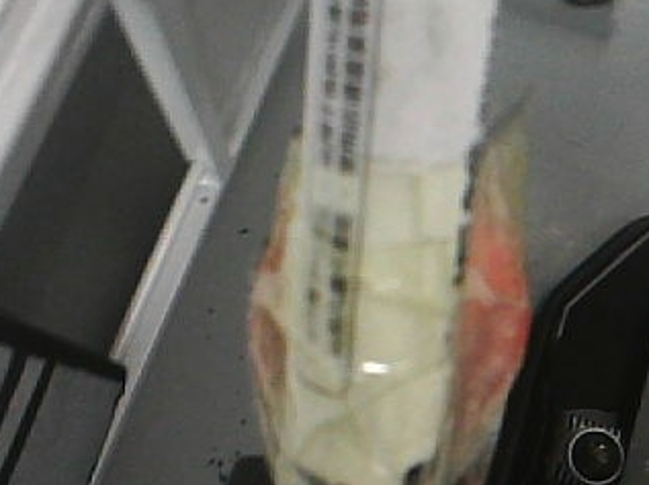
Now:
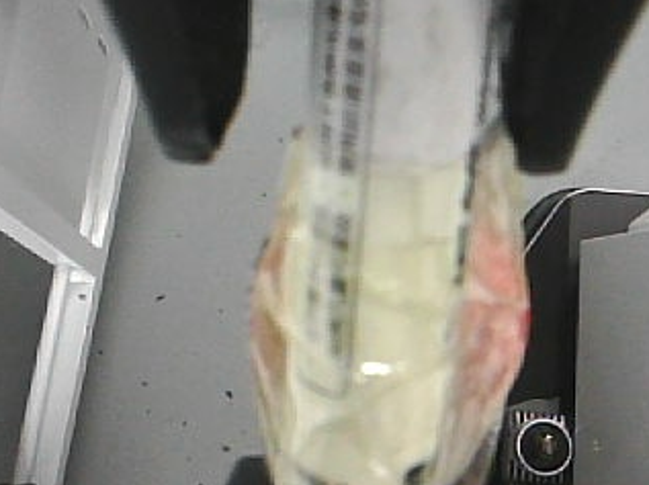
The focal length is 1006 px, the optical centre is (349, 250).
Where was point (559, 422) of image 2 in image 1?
[615, 435]
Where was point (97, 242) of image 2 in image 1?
[224, 154]
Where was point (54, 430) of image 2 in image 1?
[151, 321]
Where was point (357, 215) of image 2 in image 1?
moved
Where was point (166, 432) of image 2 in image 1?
[221, 363]
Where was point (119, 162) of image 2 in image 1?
[260, 83]
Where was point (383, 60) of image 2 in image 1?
moved
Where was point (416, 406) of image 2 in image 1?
moved
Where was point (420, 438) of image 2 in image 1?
moved
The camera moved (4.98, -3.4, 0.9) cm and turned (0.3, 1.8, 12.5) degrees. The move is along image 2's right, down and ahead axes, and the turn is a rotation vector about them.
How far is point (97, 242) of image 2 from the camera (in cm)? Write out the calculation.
In image 1: (224, 154)
Lens distortion: small
Corrected for the turn = (224, 154) rotated by (-0.3, -1.8, -12.5) degrees = (175, 192)
Parallax in x = 175 − 97 = 78 px
Pixels from centre = 175 − 349 = -174 px
Depth = (focal length × move right − pixels from centre × move ahead) / parallax = (1006 × 4.98 − (-174) × 0.9) / 78 = (5009.88 − (-156.6)) / 78 = 5166.48 / 78 = 66.2 cm
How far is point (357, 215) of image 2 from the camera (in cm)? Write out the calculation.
In image 1: it moved, so can't triangulate
Estimated depth ≈ 8.0 cm
